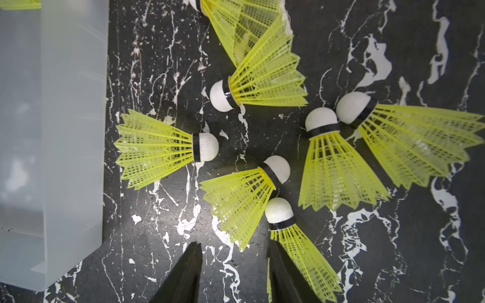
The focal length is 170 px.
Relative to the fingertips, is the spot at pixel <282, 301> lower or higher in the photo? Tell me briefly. The spot at pixel <282, 301> is lower in the photo.
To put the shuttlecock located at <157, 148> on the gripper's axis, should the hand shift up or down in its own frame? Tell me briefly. Go up.
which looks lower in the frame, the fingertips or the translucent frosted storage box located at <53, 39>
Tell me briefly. In the frame, the fingertips appear lower than the translucent frosted storage box located at <53, 39>.
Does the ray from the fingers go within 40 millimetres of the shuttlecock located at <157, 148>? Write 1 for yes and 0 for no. 0
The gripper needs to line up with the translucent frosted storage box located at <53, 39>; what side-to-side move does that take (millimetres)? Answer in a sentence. To line the gripper up with the translucent frosted storage box located at <53, 39>, it needs to move 138 millimetres left.
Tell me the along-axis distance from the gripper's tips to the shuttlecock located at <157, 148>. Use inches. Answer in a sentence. Along the gripper's pointing direction, the shuttlecock located at <157, 148> lies ahead of the fingertips by 2.6 inches.
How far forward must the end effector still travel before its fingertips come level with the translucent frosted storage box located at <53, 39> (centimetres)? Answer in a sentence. The translucent frosted storage box located at <53, 39> lies ahead of the gripper tips, along the gripper axis, by 8.5 centimetres.
